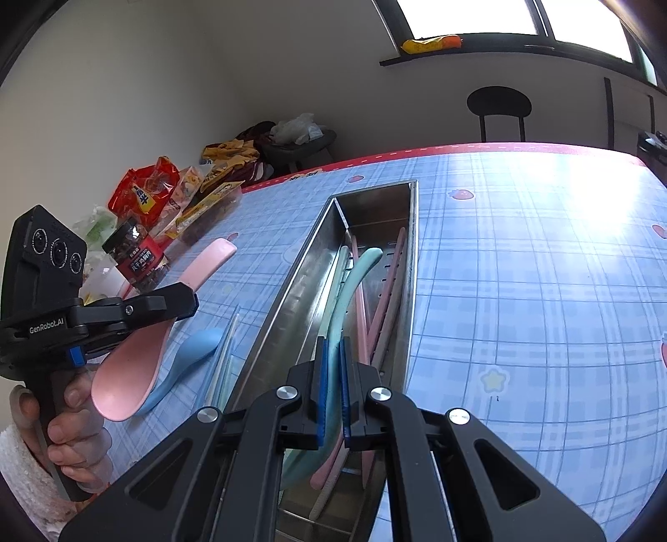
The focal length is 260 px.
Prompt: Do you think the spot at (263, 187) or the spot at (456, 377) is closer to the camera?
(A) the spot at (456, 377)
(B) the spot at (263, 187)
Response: (A) the spot at (456, 377)

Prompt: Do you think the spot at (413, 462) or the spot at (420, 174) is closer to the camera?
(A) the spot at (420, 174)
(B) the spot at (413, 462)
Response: (B) the spot at (413, 462)

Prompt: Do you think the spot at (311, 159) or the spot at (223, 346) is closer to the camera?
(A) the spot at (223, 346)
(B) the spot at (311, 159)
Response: (A) the spot at (223, 346)

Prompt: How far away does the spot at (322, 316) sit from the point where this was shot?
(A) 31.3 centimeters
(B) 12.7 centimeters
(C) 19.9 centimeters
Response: (C) 19.9 centimeters

